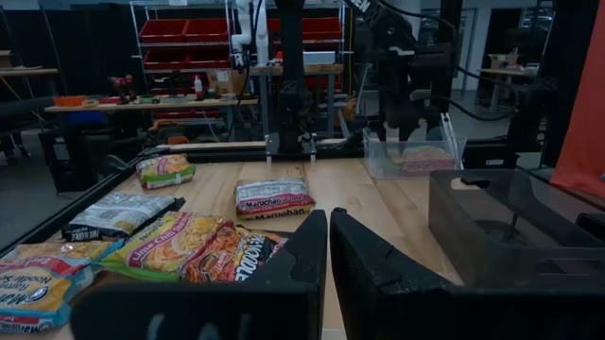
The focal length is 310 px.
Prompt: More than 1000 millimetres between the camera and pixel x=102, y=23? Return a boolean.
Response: True

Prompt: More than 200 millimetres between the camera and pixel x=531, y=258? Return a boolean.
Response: True

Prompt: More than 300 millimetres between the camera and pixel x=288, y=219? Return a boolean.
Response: True

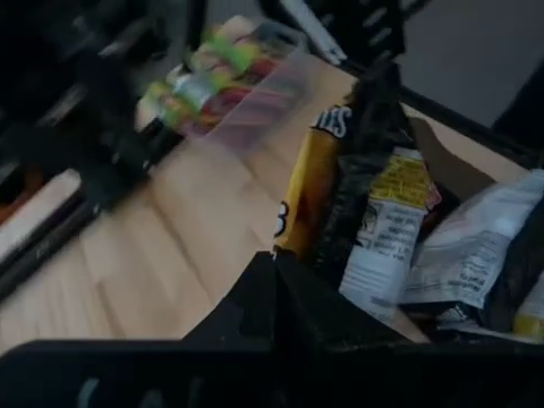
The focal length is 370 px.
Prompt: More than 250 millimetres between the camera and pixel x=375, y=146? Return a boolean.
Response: False

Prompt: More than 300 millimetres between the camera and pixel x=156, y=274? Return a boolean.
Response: True

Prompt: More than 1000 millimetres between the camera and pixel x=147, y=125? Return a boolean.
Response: False

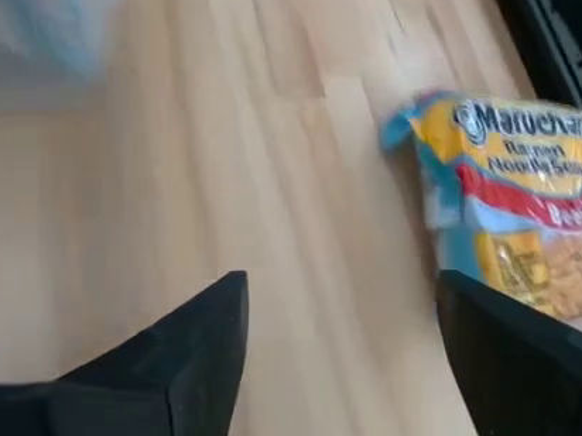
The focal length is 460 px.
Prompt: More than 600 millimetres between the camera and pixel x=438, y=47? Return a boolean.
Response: False

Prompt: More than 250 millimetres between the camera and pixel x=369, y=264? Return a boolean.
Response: False

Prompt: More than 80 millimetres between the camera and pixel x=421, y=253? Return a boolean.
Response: True

